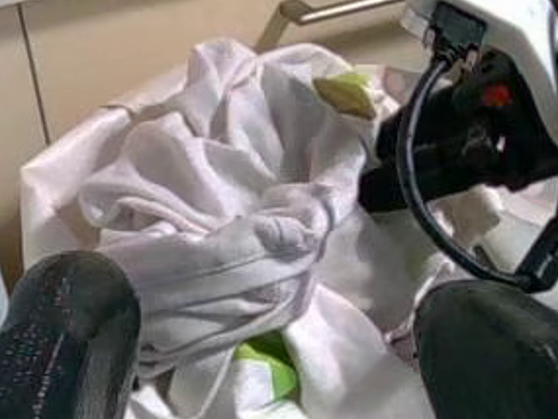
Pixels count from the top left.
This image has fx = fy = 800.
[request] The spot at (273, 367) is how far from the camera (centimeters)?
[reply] 32.7
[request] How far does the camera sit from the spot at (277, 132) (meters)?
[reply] 0.396
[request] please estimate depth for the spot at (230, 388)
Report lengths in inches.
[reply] 12.2
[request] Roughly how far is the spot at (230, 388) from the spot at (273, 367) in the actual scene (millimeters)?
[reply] 24
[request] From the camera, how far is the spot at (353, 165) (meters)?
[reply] 0.369
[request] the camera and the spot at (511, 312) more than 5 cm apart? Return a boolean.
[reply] True
